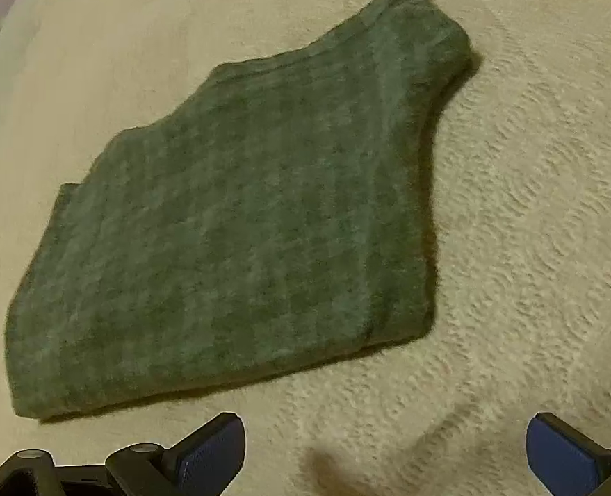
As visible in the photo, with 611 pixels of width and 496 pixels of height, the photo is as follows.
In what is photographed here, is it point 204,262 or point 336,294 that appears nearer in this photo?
point 336,294

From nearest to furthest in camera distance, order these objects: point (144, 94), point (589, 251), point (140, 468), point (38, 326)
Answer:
point (140, 468)
point (589, 251)
point (38, 326)
point (144, 94)

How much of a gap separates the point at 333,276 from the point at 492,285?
0.198ft

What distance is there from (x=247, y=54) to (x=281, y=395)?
0.751 ft

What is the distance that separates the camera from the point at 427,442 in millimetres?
160

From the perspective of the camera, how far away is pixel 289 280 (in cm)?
20.9

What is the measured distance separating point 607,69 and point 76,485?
0.230 m

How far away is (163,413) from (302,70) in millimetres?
194

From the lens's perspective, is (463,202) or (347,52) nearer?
(463,202)

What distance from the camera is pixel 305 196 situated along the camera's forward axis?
22.5cm

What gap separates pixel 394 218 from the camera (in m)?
0.197

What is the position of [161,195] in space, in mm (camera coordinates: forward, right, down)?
(296, -86, -32)

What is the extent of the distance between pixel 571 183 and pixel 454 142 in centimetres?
5.4

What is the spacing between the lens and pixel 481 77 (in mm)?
213

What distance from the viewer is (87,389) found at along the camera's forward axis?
26.4 centimetres

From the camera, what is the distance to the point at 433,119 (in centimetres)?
21.7

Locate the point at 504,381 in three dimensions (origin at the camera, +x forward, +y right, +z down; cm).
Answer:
(15.5, 6.5, 4.4)

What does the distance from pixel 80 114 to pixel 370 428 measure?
42.1 cm

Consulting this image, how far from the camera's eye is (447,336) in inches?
6.79

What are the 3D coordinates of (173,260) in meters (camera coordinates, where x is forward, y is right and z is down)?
(0.263, -0.069, 0.006)

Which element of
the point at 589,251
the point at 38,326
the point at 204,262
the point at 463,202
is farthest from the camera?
the point at 38,326

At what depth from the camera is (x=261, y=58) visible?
0.299m

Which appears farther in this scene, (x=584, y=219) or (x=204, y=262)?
(x=204, y=262)
